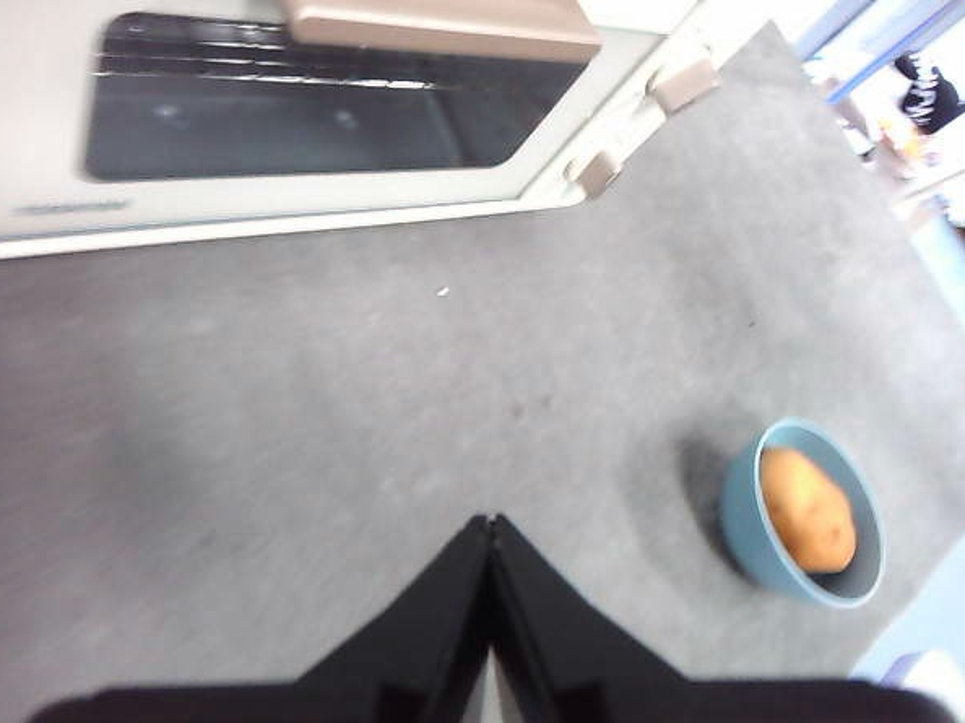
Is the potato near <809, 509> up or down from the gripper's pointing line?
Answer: down
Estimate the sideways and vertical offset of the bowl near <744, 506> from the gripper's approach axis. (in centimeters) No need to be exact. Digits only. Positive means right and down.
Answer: 16, 15
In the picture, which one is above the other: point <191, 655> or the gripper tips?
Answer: the gripper tips
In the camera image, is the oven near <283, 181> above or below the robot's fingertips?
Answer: above
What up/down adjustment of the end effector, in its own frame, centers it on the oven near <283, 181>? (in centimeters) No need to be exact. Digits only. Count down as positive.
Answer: -4
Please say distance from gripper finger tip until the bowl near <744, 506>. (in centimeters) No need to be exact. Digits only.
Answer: 37
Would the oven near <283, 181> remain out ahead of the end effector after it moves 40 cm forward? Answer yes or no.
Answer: no
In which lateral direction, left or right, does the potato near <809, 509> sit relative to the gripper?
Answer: right
